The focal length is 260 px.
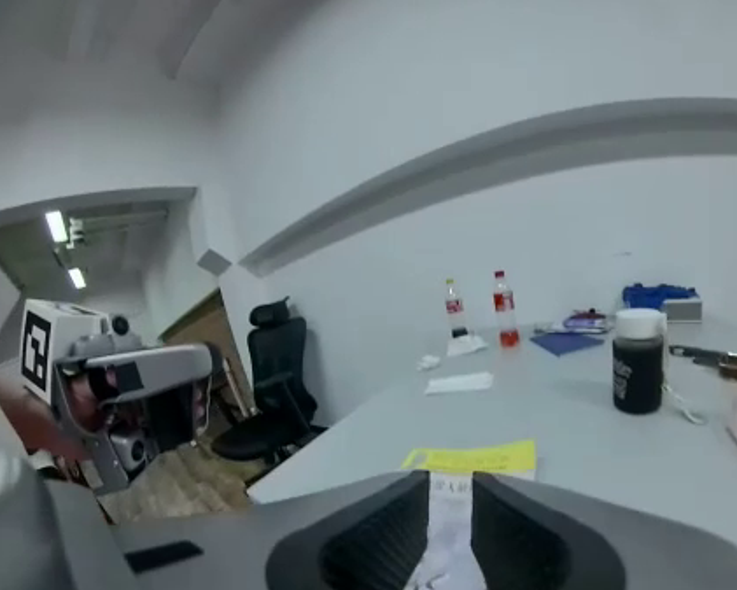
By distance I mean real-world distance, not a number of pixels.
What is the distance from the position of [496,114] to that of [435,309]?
861 millimetres

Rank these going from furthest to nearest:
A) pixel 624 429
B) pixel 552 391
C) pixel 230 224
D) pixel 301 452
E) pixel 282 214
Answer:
pixel 230 224 → pixel 282 214 → pixel 301 452 → pixel 552 391 → pixel 624 429

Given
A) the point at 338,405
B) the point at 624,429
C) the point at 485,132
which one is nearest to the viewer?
the point at 624,429

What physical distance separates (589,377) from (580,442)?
0.748 ft

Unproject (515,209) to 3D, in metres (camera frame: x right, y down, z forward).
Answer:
(0.564, -0.369, 0.956)

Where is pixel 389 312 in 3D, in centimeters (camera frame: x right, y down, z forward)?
(11.1, 9.3, 144.9)

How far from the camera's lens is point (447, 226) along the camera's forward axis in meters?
1.164

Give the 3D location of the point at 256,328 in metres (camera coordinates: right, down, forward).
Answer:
(-0.843, 0.226, 2.015)

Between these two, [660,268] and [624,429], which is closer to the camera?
[624,429]

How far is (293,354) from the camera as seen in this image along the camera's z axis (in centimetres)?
177.0

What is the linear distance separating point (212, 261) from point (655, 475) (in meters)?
2.654

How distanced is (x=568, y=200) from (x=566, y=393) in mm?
796

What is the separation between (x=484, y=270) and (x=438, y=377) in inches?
23.90

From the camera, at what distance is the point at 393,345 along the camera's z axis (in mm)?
1466

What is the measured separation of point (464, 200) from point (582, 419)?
1.009m

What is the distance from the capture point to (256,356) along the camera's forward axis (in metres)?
1.916

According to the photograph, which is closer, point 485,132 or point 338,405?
point 485,132

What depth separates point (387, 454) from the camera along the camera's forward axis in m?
0.391

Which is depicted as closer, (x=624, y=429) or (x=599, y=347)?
(x=624, y=429)

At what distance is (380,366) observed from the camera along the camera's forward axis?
1.550 metres

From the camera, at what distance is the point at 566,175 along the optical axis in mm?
807

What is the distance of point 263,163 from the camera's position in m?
1.763

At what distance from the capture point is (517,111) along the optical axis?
0.769 metres
